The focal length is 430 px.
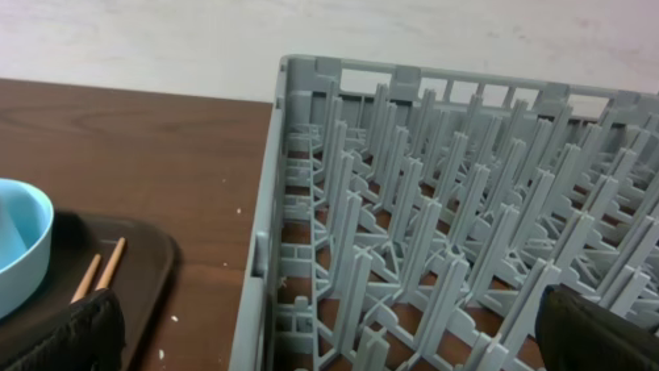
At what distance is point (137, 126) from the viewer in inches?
19.61

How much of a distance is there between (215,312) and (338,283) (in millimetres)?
90

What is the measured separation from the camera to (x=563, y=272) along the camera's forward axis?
0.351 meters

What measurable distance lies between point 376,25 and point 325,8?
0.233ft

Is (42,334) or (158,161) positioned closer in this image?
(42,334)

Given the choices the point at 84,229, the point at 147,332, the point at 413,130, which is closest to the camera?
the point at 147,332

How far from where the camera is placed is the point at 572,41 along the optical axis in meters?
0.577

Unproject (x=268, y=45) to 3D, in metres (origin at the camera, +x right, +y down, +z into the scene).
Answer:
(-0.081, -0.187, 0.559)

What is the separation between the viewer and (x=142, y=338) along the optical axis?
272mm

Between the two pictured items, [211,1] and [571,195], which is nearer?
[571,195]

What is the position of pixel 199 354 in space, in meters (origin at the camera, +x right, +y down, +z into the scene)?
(-0.082, 0.106, 0.269)

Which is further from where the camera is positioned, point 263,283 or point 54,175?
point 54,175

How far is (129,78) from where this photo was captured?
1.881 ft

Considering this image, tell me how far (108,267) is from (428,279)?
240 mm

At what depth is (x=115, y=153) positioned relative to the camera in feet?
1.461

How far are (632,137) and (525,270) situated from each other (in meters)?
0.310

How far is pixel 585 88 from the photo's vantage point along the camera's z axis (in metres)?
0.508

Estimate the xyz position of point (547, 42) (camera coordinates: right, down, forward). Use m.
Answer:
(0.297, -0.195, 0.577)

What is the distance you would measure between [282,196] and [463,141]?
6.70 inches

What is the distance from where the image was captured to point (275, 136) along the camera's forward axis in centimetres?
30.8

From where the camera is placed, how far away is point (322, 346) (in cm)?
27.2

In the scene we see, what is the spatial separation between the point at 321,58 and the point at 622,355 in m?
0.441

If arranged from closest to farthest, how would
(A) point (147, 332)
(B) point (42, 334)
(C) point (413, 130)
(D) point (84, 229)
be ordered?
(B) point (42, 334), (A) point (147, 332), (D) point (84, 229), (C) point (413, 130)
